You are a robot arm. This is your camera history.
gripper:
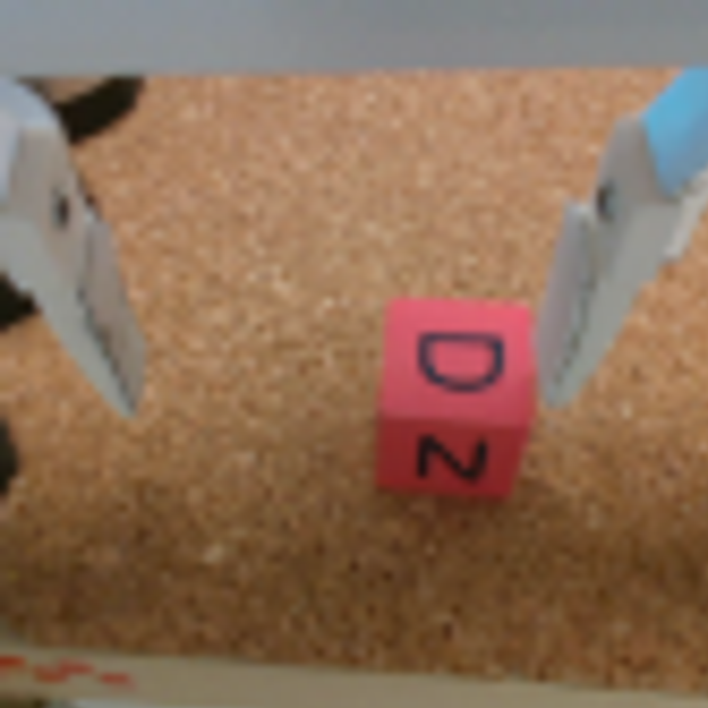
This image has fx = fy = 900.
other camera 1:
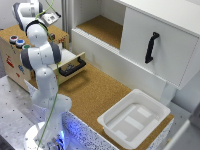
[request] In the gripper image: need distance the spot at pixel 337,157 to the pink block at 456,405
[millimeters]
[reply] Approx. 124 mm.
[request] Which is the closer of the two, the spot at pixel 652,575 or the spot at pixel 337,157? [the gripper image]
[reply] The spot at pixel 652,575.
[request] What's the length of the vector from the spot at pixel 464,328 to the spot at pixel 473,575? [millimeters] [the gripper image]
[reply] Approx. 59 mm.
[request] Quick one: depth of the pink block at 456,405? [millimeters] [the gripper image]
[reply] Approx. 198 mm.
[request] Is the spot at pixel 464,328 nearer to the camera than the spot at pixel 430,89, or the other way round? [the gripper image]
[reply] The spot at pixel 464,328.
